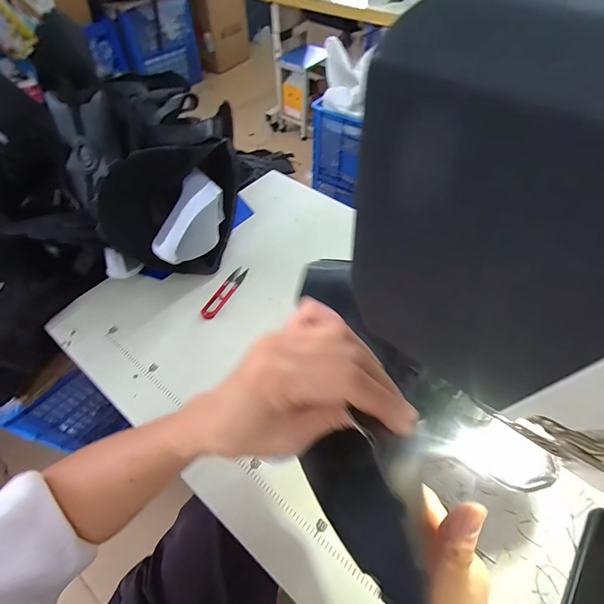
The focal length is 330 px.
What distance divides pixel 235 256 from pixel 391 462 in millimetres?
460

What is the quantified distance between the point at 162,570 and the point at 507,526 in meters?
0.425

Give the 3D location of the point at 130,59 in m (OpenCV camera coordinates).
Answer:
(-1.151, -1.621, 2.217)

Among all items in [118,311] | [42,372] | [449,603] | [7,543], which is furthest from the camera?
[42,372]

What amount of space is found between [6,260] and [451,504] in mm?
641

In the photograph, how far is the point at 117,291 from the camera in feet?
1.759

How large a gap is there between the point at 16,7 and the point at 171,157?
87.4 cm

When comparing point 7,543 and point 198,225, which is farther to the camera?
point 198,225

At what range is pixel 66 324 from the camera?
503 millimetres

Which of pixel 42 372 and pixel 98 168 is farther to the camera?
pixel 42 372

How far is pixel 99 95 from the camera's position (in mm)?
465

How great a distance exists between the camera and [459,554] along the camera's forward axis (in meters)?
0.186

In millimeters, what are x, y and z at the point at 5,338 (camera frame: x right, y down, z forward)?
(-453, 56, 505)

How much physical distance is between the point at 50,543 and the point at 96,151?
1.625ft

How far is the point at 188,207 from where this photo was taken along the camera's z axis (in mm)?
458

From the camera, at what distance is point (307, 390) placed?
172 mm

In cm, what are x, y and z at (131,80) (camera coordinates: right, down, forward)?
(-34.5, -44.8, 67.1)

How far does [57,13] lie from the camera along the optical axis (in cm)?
58.8

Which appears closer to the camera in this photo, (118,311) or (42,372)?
(118,311)

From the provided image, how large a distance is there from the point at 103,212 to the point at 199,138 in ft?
0.545

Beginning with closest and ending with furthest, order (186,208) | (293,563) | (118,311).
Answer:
(293,563) < (186,208) < (118,311)

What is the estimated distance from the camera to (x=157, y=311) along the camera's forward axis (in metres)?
0.534

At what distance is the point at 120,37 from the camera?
211.2 centimetres
